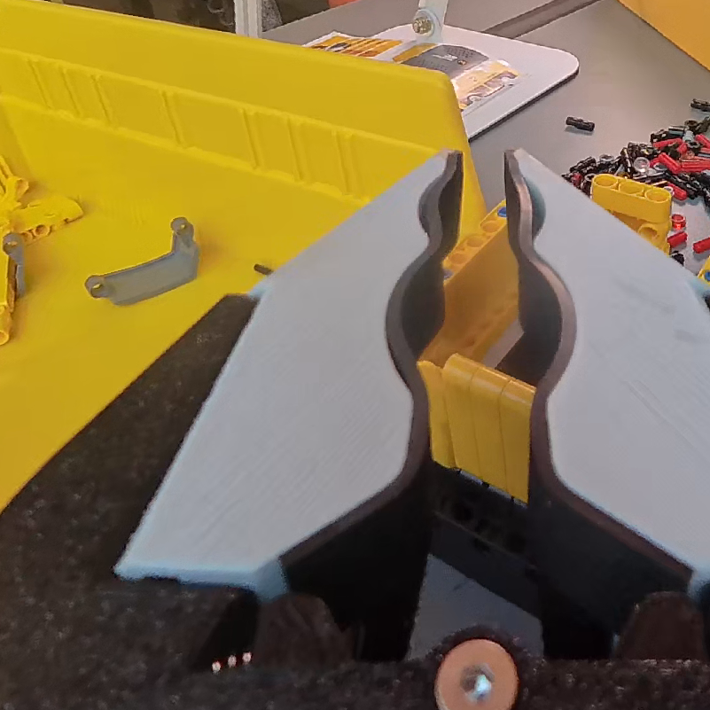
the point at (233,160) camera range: 30 centimetres
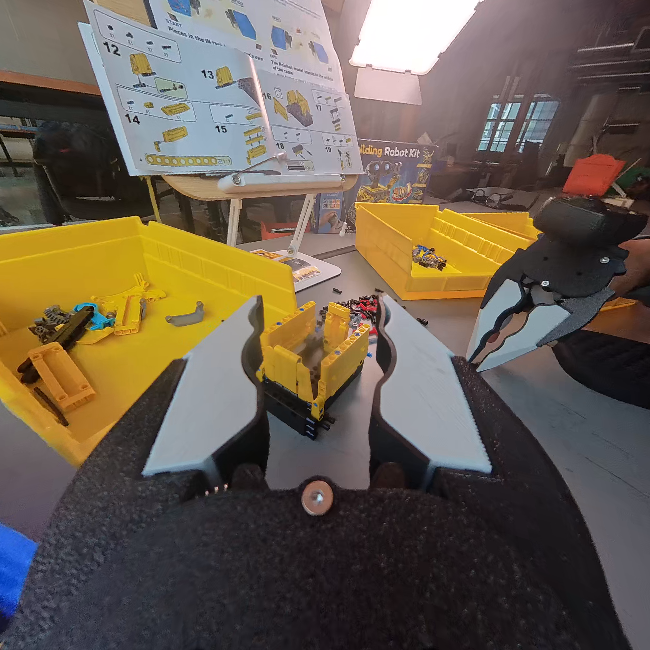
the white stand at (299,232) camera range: 53 centimetres
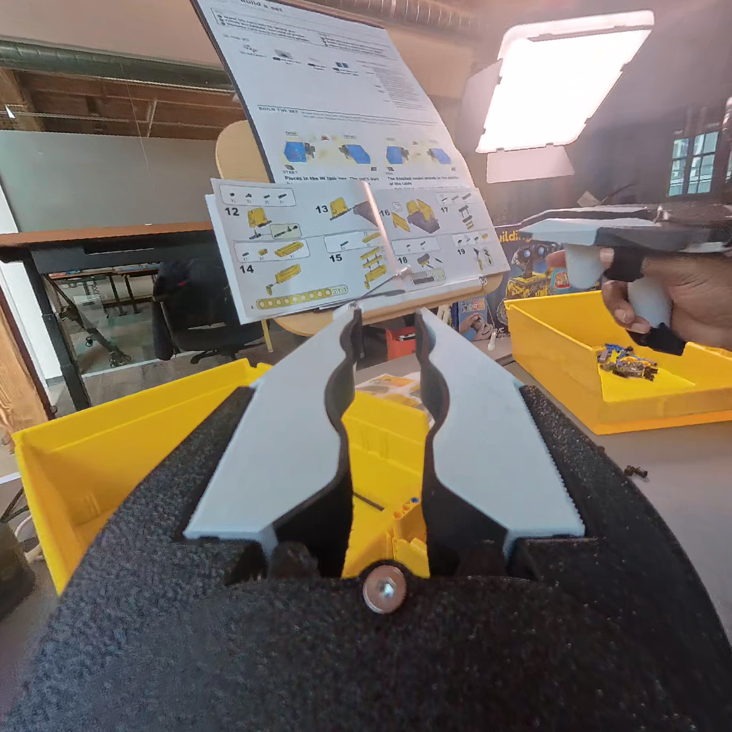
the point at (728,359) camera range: 42 centimetres
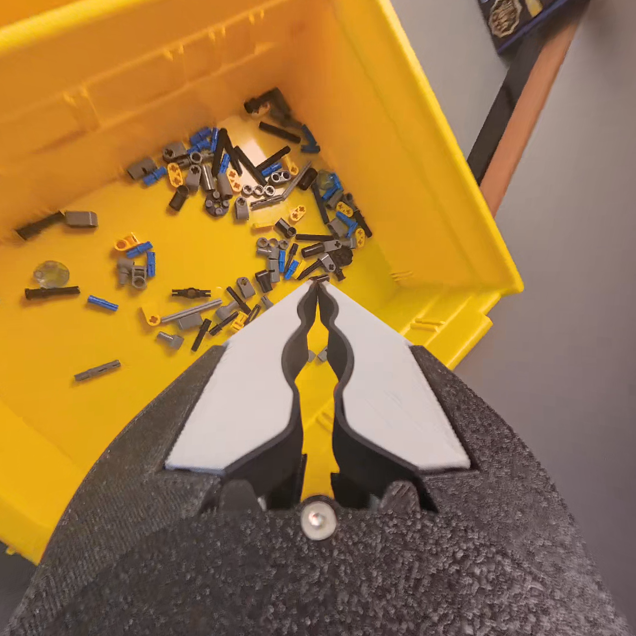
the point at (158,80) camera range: 15 centimetres
